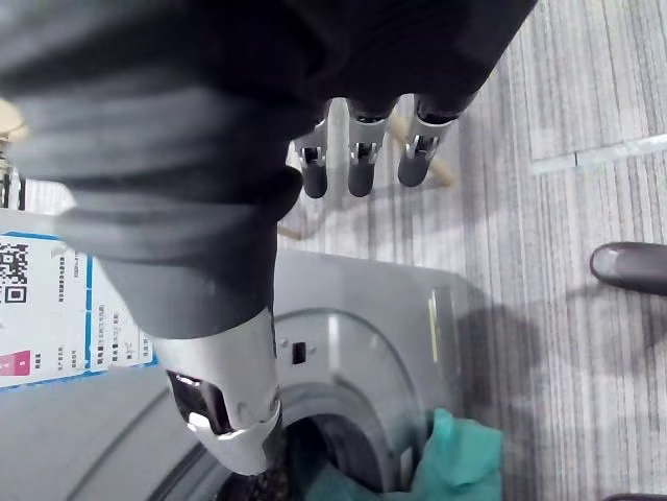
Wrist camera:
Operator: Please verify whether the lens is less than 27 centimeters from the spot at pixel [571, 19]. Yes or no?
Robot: no
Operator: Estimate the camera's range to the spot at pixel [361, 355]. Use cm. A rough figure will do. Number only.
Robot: 35
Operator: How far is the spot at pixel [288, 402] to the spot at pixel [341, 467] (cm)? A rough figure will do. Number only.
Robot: 15
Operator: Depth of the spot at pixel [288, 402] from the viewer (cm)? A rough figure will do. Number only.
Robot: 26
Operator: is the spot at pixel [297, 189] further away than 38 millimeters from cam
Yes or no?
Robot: yes
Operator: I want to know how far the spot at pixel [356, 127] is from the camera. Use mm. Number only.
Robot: 150
